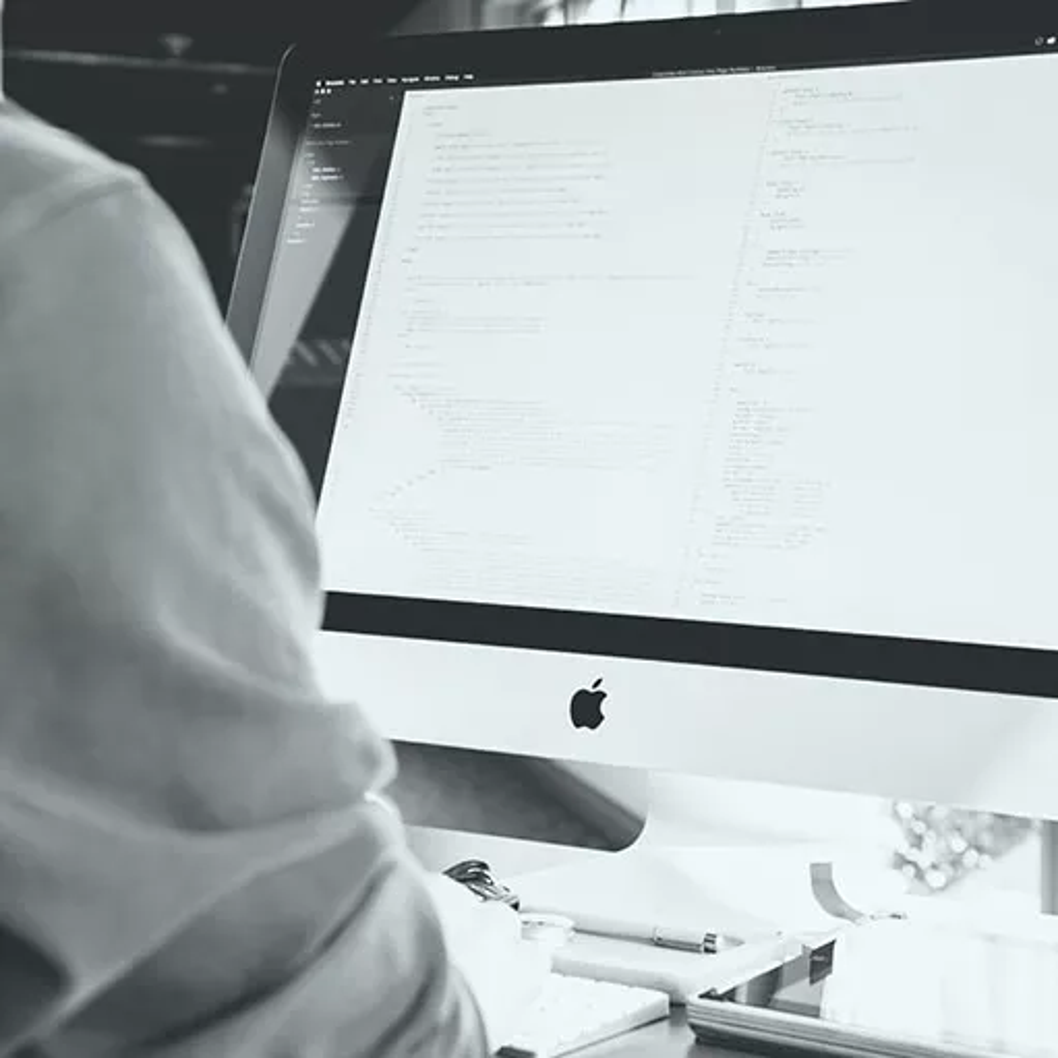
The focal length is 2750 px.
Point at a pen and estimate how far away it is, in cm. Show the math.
Pixel: (649, 932)
Edges: (522, 916), (740, 945)
Apparent span = sqrt((740 - 522)**2 + (945 - 916)**2) = 220 px
Physical span ~ 12.8 cm
Depth = focal length * physical span / apparent span = 2750 * 12.8 / 220 = 160.0 cm
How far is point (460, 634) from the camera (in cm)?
168.3
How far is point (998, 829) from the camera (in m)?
2.093
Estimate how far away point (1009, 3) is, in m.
1.588
